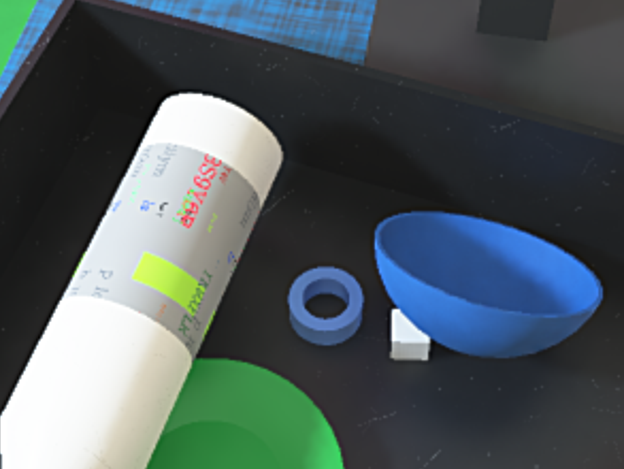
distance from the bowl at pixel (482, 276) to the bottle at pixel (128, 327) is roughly twenty-six centimetres
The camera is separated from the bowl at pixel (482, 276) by ninety centimetres.
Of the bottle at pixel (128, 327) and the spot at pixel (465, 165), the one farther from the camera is the spot at pixel (465, 165).
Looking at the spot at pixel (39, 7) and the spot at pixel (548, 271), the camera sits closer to the spot at pixel (548, 271).
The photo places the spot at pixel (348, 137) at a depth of ninety-two centimetres.
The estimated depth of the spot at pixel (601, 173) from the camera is eighty-six centimetres.
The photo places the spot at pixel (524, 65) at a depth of one hundred one centimetres.
